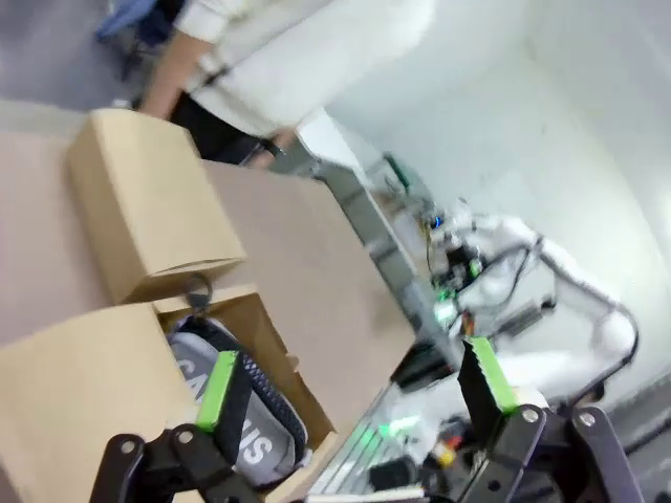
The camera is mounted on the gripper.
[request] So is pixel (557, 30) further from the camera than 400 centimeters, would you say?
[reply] no
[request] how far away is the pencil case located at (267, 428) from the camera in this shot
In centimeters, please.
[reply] 37.7 centimeters
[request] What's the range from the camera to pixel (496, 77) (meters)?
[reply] 3.332 meters
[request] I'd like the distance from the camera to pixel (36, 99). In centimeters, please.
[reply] 117.3 centimeters
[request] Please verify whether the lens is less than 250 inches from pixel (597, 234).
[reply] yes
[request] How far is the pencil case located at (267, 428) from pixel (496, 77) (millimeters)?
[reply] 3967 millimeters
